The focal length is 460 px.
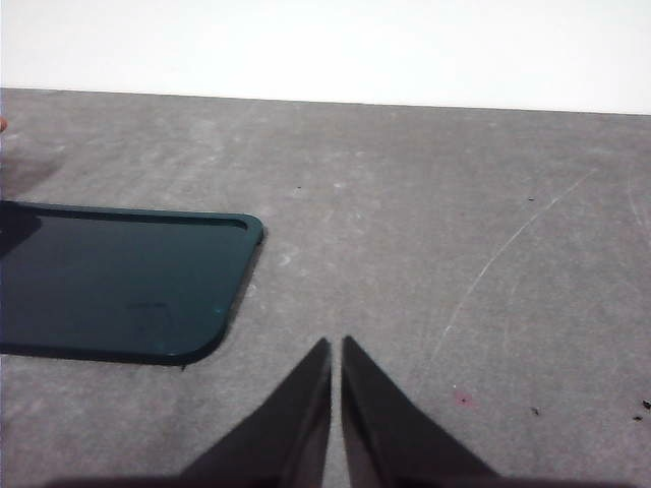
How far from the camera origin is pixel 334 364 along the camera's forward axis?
26.8 cm

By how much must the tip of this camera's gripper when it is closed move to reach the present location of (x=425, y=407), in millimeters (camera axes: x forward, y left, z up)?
(122, -48, -58)

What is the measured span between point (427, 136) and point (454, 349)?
14.22 inches

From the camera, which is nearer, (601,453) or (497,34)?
(601,453)

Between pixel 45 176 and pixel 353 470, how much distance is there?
48.9 cm

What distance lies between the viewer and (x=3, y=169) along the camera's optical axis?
48.3 cm

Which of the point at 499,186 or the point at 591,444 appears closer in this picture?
the point at 591,444

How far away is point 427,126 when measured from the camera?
1.990 ft

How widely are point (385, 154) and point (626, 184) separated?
25.0cm

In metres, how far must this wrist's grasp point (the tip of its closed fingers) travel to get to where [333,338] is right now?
0.166

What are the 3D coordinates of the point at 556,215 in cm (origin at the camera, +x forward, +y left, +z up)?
(41.8, -20.2, 2.5)

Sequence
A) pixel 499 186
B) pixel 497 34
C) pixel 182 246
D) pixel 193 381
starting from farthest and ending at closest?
pixel 497 34, pixel 499 186, pixel 182 246, pixel 193 381

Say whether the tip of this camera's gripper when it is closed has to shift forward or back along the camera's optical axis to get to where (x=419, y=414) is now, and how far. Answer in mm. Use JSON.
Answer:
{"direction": "back", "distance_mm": 40}

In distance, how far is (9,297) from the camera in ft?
1.017

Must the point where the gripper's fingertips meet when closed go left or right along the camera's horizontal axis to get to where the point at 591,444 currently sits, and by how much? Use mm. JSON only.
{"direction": "right", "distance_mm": 126}

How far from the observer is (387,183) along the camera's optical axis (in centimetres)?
46.9

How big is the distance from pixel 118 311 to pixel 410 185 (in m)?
0.292

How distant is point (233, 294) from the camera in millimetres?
313

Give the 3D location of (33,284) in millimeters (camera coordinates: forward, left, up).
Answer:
(323, 211, -29)

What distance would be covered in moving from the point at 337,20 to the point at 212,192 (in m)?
0.327

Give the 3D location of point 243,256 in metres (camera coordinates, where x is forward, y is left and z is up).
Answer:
(0.349, 0.068, -0.011)

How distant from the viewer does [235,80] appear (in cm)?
67.4

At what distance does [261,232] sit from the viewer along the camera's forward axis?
14.95 inches

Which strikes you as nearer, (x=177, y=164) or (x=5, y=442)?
(x=5, y=442)

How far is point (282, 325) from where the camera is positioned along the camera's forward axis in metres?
0.295

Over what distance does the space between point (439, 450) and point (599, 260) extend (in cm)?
34.4

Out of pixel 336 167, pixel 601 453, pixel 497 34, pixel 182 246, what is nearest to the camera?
pixel 601 453
